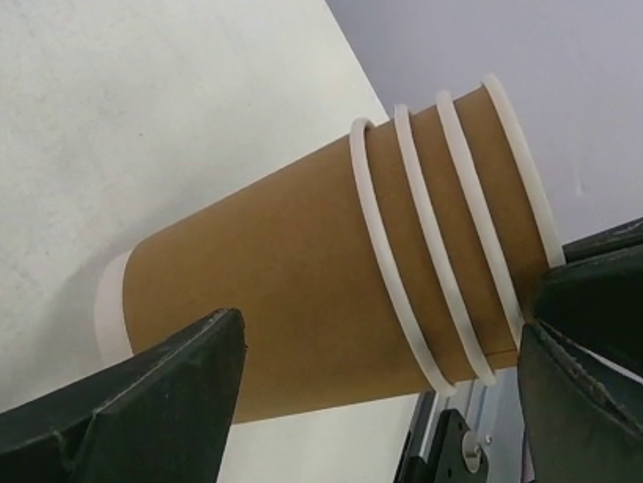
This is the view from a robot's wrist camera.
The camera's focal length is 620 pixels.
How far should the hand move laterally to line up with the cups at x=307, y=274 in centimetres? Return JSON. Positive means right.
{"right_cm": -1.9}

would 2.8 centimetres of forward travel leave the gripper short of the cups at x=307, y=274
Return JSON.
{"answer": false}

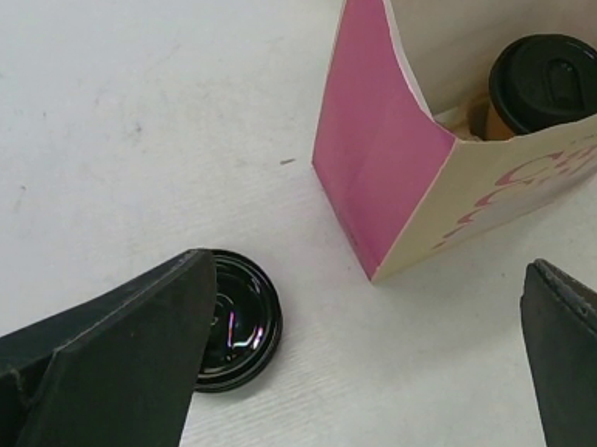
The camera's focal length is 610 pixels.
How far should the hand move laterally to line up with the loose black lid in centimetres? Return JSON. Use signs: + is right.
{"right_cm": -10.0}

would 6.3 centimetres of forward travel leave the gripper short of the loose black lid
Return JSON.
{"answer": true}

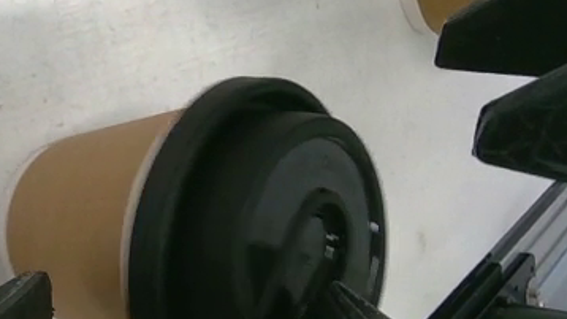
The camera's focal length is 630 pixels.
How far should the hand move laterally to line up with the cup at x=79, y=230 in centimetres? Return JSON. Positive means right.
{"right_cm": -2.6}

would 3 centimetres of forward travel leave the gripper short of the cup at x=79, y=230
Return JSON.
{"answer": false}

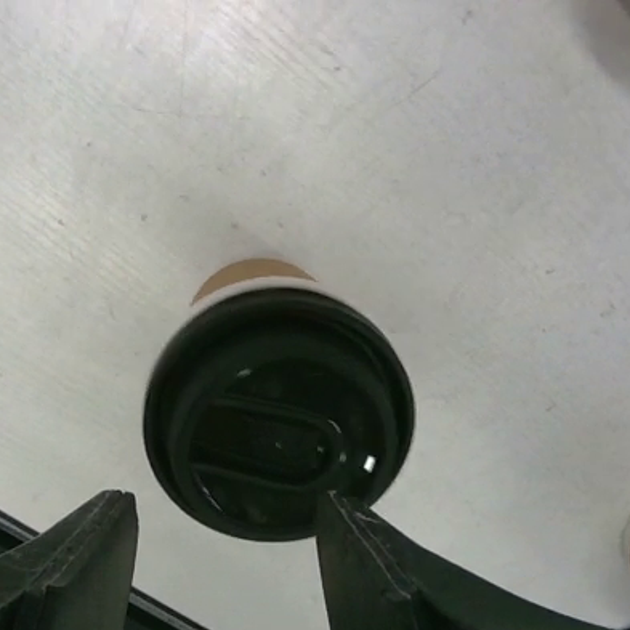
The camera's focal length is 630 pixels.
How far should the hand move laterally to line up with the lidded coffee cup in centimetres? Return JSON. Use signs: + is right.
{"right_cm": 1.9}

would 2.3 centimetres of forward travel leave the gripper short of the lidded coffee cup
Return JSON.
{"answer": true}

